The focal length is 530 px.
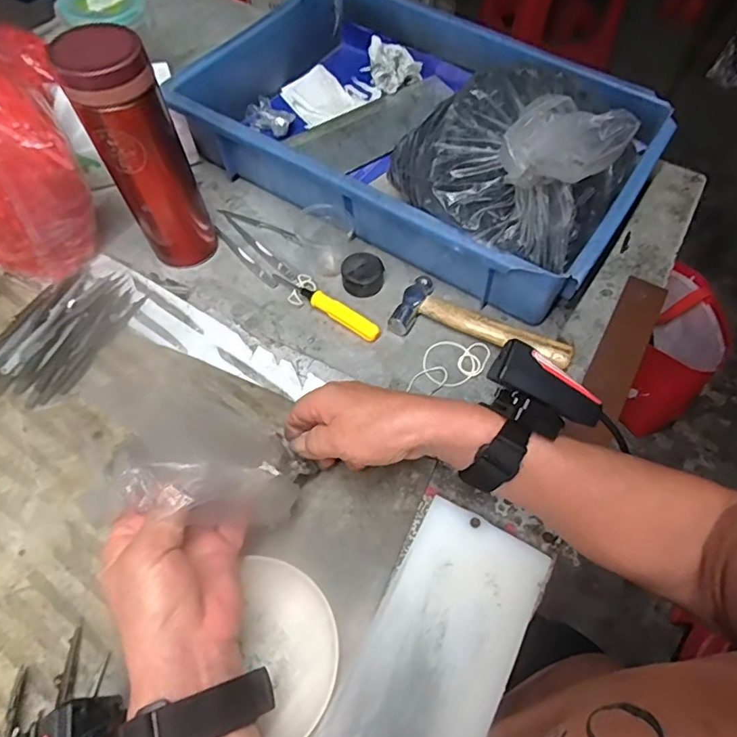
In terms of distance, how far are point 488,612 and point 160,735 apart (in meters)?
0.202

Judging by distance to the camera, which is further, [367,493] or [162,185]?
[162,185]

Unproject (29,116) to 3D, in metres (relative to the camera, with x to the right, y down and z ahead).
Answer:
(-0.266, -0.199, 0.452)

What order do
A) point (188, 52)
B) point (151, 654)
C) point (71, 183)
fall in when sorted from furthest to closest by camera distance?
point (188, 52)
point (71, 183)
point (151, 654)

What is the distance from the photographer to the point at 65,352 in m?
0.464

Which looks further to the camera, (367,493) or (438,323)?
(438,323)

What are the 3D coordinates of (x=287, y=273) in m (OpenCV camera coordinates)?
(-0.075, -0.090, 0.516)

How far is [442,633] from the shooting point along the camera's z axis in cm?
34.0

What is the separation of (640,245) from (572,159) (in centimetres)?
23.5

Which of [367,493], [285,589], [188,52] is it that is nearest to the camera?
[285,589]

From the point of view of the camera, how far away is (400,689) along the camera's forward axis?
0.324 metres

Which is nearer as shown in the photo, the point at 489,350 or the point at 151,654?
the point at 151,654

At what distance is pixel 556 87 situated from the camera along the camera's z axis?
17.17 inches

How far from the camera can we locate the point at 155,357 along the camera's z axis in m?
0.469

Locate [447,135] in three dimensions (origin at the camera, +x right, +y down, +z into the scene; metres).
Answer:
(0.063, -0.183, 0.421)

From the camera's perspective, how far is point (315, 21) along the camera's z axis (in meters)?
0.654

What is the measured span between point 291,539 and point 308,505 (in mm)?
27

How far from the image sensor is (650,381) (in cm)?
101.8

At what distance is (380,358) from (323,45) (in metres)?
0.455

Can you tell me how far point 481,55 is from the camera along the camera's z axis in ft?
2.012

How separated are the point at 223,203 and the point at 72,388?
238mm

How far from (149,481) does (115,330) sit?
8.83 inches

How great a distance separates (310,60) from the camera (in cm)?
67.2
